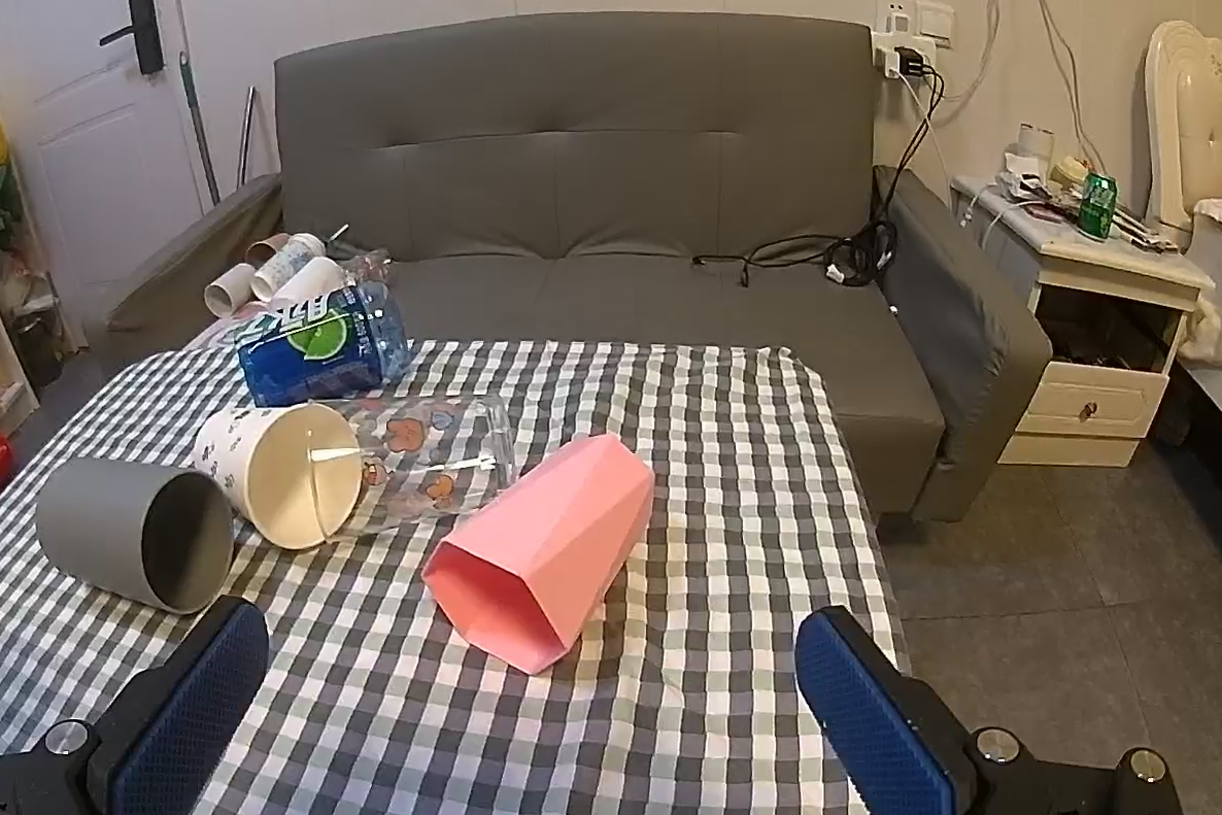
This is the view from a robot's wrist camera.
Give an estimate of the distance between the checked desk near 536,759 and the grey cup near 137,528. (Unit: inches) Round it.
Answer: 8 in
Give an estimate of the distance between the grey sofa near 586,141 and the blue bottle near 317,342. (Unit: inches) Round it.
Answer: 33 in
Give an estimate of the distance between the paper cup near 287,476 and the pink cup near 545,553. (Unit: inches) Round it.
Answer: 6 in
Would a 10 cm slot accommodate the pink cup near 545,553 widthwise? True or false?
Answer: True
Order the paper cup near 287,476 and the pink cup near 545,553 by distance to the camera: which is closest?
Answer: The pink cup
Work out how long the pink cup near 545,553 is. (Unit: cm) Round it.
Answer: 11 cm
